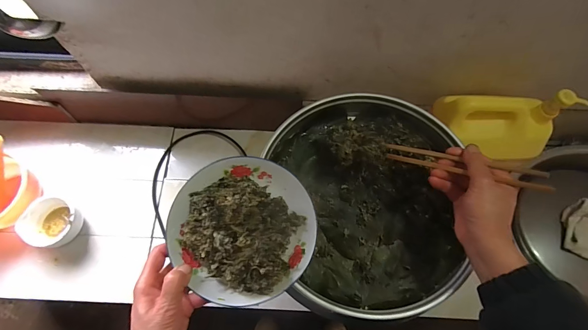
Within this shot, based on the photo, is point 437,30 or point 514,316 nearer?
point 514,316

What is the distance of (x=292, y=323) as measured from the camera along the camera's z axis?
125.2 cm

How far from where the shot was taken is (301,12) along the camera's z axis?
0.506 m

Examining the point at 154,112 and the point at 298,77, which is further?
the point at 154,112

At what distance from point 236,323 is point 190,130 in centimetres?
77.2

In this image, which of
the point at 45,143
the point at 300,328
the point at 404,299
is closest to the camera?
the point at 404,299

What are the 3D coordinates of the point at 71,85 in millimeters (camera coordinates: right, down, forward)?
(-507, -182, 724)

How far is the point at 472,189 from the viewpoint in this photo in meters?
0.380

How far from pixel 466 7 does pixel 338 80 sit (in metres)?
0.251

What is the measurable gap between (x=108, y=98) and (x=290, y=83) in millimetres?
493

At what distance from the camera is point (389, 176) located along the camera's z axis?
0.531 meters

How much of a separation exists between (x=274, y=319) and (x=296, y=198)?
1.029 m

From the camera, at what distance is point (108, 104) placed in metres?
0.830

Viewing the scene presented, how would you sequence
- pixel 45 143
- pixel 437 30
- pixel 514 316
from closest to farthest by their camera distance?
1. pixel 514 316
2. pixel 437 30
3. pixel 45 143

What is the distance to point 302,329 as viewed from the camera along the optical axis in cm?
123.6

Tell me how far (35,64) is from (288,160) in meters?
0.664

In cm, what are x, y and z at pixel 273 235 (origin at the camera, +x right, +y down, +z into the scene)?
(-2.5, 8.5, 38.4)

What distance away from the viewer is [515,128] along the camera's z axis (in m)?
0.559

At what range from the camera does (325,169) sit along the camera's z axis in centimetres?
55.4

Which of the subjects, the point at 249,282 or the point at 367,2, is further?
the point at 367,2

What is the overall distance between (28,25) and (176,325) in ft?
1.564

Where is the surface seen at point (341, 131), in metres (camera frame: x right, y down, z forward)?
(0.076, -0.053, 0.508)

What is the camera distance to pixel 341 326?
1.259m
